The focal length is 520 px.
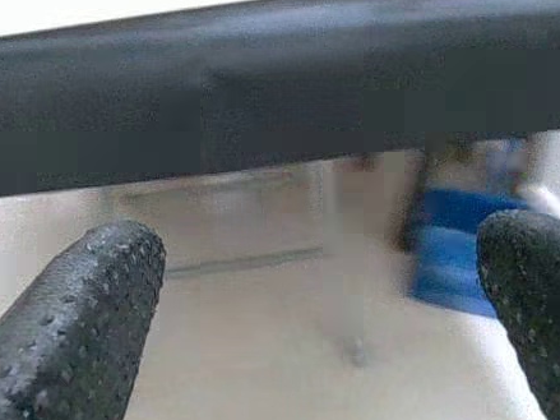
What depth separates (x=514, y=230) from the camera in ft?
0.300

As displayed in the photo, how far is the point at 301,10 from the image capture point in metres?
0.368

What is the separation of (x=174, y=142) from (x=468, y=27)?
9.01 inches

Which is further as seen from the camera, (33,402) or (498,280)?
(498,280)

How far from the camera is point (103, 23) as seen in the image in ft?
1.143

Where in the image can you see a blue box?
[459,250]

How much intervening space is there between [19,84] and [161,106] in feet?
0.303

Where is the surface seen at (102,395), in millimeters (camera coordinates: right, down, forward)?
(-24, 25, 72)

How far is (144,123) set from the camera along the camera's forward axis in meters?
0.369

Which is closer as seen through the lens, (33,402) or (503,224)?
(33,402)

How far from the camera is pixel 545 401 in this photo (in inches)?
3.16

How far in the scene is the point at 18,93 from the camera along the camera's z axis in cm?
34.6

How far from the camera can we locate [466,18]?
14.46 inches

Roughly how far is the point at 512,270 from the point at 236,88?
299mm

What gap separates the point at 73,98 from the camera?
1.155 ft

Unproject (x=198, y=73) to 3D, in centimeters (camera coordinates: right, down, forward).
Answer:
(-5.6, -9.4, 35.6)

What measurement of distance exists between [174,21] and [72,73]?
0.254ft

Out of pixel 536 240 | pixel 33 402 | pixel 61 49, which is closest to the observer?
pixel 33 402
